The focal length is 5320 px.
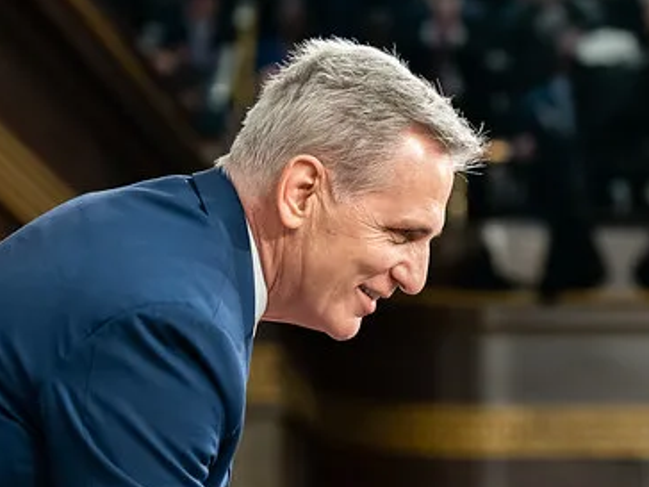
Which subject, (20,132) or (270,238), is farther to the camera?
(20,132)

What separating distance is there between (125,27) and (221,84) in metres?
4.32

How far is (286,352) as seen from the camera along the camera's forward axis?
82.5ft

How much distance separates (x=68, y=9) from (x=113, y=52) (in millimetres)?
1364

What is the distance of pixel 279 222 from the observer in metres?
6.28

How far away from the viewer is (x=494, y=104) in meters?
26.1

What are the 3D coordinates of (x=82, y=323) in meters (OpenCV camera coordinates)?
(-0.26, 0.09, 5.73)

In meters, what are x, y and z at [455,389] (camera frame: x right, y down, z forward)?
(0.64, 0.72, 26.08)

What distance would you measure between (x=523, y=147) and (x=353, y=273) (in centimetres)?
1976

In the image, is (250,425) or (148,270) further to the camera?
(250,425)

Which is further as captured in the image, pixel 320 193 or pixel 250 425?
pixel 250 425

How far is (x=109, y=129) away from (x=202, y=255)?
53.7ft

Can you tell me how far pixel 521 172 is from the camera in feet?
85.5

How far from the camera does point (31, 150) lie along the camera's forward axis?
20.1 meters

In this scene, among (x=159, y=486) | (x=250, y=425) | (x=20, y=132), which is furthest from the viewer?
(x=250, y=425)

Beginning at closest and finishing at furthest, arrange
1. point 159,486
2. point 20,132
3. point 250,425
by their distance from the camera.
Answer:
point 159,486 < point 20,132 < point 250,425

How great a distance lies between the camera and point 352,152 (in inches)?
246

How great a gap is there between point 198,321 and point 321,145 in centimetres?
53

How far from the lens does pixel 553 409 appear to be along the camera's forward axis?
1026 inches

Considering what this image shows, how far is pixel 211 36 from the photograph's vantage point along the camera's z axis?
87.1 ft

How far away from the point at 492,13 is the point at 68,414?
835 inches

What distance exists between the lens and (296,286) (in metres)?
6.37

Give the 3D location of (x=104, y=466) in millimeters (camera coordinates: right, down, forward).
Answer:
(-230, 232, 5555)
